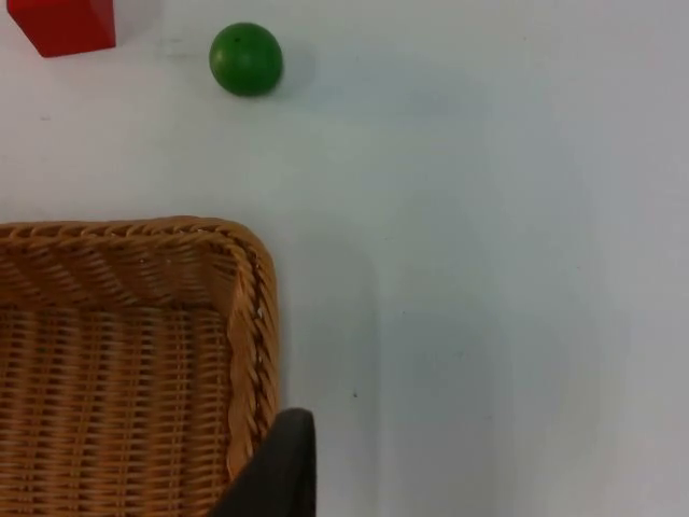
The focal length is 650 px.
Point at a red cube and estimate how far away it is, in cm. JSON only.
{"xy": [62, 27], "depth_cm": 41.6}
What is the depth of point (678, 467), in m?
0.35
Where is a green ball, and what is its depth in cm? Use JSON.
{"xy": [244, 51], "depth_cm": 39.8}
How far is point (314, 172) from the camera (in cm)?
41.0
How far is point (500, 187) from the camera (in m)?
0.40
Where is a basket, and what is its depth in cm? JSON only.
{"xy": [140, 323], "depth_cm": 37.1}
